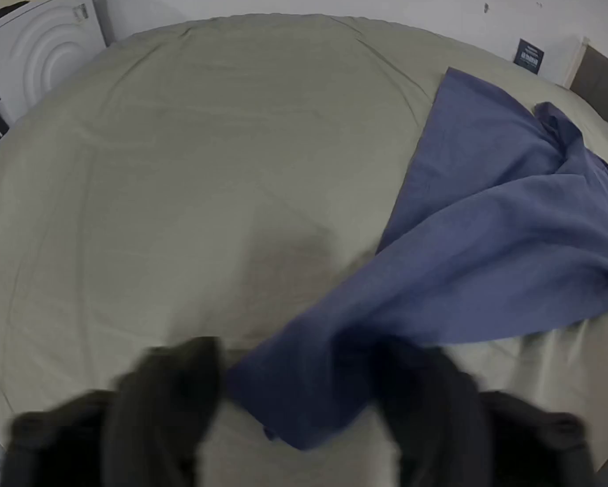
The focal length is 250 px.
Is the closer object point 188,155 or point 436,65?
point 188,155

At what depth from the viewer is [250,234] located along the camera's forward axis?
14.7 cm

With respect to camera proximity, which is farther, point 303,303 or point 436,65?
point 436,65

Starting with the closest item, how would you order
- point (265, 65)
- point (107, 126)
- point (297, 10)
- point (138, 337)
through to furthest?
point (138, 337) < point (107, 126) < point (265, 65) < point (297, 10)

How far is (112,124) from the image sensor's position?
214 millimetres

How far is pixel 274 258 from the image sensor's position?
0.140 meters

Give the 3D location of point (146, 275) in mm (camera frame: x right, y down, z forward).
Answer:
(-95, 20, 131)

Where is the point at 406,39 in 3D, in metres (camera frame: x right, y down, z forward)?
(0.250, -0.479, 0.431)

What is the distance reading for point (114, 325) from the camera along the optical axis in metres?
0.115

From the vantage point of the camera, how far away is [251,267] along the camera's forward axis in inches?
5.40

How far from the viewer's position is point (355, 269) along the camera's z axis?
139 millimetres

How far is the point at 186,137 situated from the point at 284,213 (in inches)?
4.94

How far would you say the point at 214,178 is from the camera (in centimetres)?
16.9

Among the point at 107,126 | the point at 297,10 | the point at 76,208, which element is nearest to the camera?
the point at 76,208

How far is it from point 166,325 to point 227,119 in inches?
7.20

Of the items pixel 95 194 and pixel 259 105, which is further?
pixel 259 105

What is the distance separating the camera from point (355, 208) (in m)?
0.158

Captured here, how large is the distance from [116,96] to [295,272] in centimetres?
37.4

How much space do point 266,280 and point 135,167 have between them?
15.5 centimetres

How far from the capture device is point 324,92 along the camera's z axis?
237 millimetres

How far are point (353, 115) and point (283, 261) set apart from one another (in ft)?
0.530

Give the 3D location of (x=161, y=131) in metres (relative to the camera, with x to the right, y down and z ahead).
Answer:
(-0.138, -0.107, 0.201)

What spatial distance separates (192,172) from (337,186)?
0.108 metres
